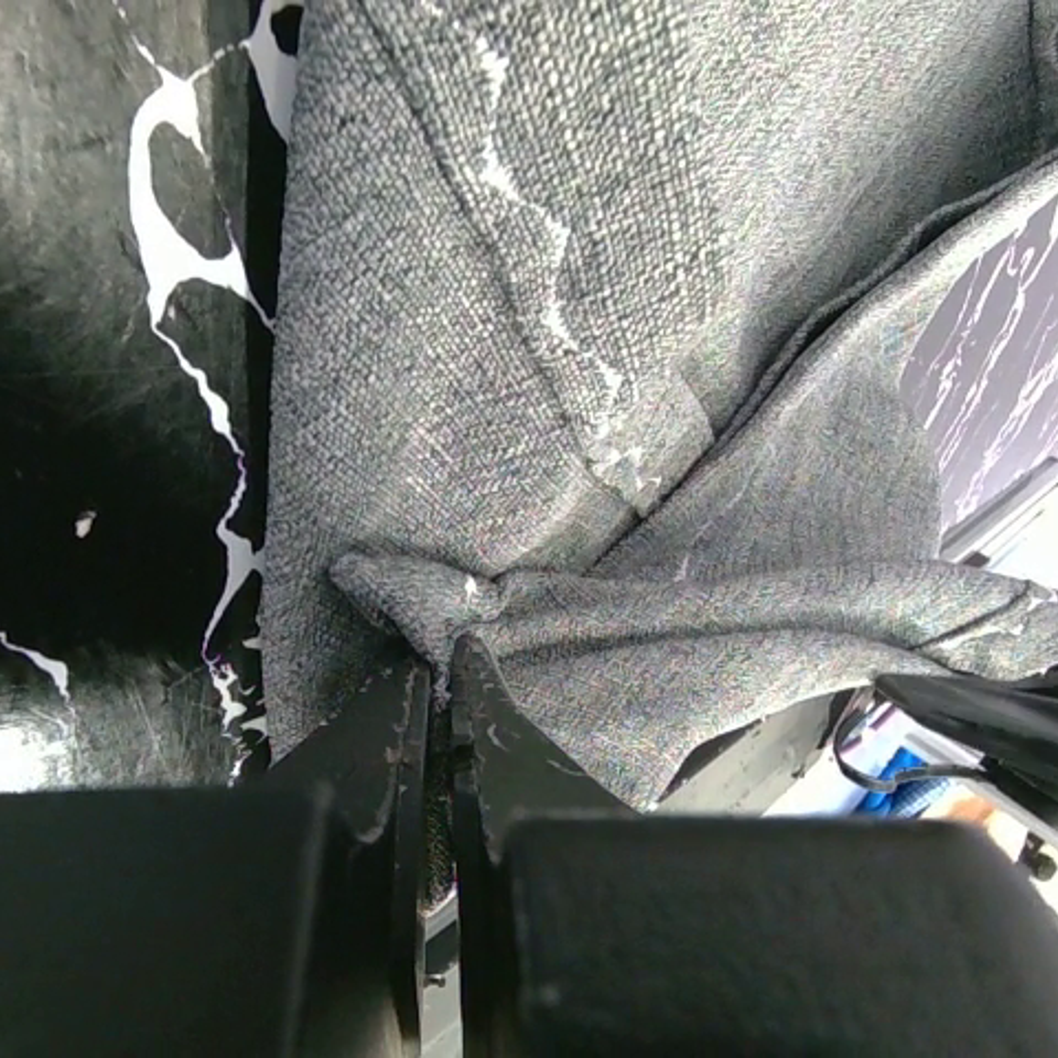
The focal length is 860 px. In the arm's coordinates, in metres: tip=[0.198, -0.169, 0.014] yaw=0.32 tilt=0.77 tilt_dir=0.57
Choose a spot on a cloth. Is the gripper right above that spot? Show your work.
Cloth: at (622, 254)
Where the gripper would land: (429, 634)
Gap right in the image ≈ 0.035 m
Gap up in the image ≈ 0.060 m
Image right, in the arm's axes = (cos(yaw), sin(yaw)) = (cos(0.32), sin(0.32)) = (0.949, 0.315)
Image up, in the arm's axes = (-sin(yaw), cos(yaw)) = (-0.315, 0.949)
Move = gap right × image right + gap up × image up = 0.035 × (0.949, 0.315) + 0.060 × (-0.315, 0.949) = (0.014, 0.068) m
New position = tip + move = (0.198, -0.169) + (0.014, 0.068) = (0.212, -0.101) m
Length of the move = √(0.014² + 0.068²) = 0.069 m
Lined up (within 0.02 m)? 0.069 ≥ 0.02, so no
